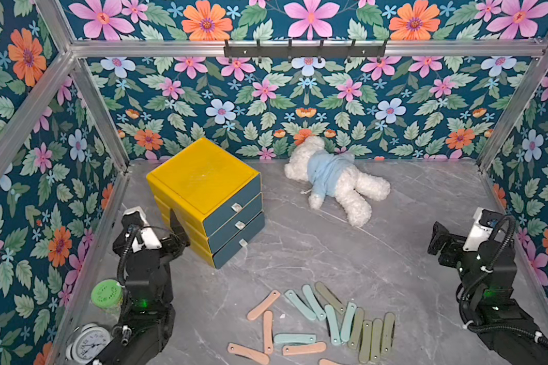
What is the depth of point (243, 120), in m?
1.136
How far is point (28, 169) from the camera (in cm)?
84.0
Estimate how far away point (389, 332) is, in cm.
87.0
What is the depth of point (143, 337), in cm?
58.1
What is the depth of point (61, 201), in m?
0.959
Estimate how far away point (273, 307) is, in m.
0.918
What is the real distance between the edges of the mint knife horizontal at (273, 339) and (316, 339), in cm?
9.8
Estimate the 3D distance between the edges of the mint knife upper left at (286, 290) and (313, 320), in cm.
9.5
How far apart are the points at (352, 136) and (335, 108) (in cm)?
12.0
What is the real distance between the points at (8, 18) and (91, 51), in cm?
19.5
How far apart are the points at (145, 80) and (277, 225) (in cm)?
53.7
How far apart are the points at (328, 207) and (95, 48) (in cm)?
73.6
